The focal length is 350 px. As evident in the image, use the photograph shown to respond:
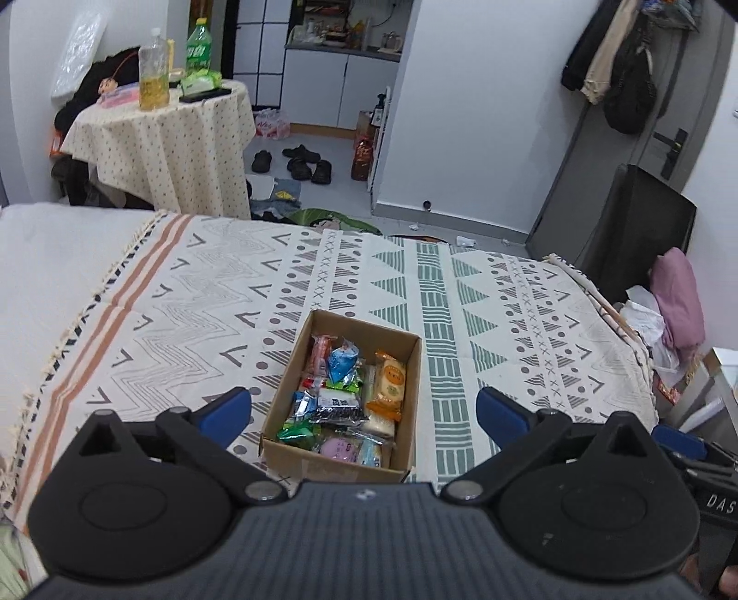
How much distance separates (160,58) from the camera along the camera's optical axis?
55.9cm

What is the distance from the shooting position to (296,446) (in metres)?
0.38

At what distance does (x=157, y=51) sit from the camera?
0.54 metres

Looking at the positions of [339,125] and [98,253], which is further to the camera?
[339,125]

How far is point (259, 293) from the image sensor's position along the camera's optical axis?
1.980 ft

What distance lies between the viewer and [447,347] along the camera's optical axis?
22.75 inches

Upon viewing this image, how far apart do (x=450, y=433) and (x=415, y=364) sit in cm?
12.2

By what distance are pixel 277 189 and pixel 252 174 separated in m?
0.28

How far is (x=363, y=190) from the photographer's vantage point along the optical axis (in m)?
1.93

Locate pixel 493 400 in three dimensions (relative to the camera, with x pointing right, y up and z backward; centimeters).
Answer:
(4.8, -3.5, -11.9)

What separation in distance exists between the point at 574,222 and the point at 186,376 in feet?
5.47

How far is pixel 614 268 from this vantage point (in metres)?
0.73

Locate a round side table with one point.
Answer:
(162, 134)

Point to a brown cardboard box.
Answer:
(413,369)

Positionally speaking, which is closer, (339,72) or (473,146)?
(473,146)

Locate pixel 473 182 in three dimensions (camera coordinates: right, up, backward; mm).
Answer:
(560, 641, -1614)

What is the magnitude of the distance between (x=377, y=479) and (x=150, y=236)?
69.6 cm

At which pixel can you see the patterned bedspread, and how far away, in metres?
[185, 296], 0.565 metres

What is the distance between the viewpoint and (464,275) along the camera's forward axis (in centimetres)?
72.9

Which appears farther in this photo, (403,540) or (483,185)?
(483,185)

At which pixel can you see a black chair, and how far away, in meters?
(641, 231), 0.697 meters
